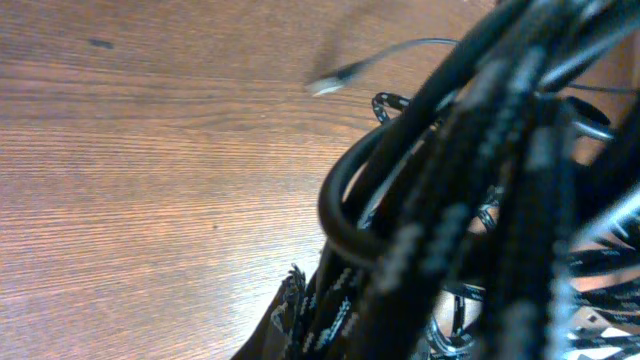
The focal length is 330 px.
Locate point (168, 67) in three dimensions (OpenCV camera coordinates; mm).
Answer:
(-102, -76, 217)

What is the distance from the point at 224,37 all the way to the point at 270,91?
0.050 meters

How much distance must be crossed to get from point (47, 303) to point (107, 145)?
0.098m

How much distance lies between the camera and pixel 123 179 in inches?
8.08

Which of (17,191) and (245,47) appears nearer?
(17,191)

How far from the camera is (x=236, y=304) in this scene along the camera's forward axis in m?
0.251

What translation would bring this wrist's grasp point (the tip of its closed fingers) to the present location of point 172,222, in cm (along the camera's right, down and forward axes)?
(-10.1, -0.5, 12.7)

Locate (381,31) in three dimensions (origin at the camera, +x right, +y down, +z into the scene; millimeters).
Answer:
(60, -147, 318)

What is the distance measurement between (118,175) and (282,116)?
124 mm

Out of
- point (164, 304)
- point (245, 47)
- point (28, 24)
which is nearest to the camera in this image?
point (28, 24)

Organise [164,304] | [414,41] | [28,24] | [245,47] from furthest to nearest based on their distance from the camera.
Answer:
[414,41] > [245,47] > [164,304] > [28,24]

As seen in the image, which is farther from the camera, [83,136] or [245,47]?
[245,47]

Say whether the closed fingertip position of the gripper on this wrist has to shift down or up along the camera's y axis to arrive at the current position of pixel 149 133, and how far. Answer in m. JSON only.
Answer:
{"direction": "up", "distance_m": 0.065}

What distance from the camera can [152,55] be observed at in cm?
21.1

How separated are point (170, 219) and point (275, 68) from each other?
13.9cm

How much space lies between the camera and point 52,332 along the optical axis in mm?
190

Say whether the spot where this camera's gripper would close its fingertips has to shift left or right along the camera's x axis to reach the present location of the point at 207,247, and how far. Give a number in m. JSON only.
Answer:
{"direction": "left", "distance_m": 0.082}

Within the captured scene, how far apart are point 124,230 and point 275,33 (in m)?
0.181

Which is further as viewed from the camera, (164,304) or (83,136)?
(164,304)

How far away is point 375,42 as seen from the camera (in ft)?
1.032

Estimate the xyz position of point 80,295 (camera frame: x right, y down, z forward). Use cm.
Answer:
(-14.6, 7.0, 19.6)

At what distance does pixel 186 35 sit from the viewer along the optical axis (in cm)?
22.1

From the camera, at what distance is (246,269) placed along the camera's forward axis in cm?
25.4

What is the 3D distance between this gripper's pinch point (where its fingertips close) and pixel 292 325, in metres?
0.030

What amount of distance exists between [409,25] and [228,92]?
214 mm

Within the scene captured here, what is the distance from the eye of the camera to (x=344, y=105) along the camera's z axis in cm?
29.8

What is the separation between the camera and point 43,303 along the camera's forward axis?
18.7 centimetres
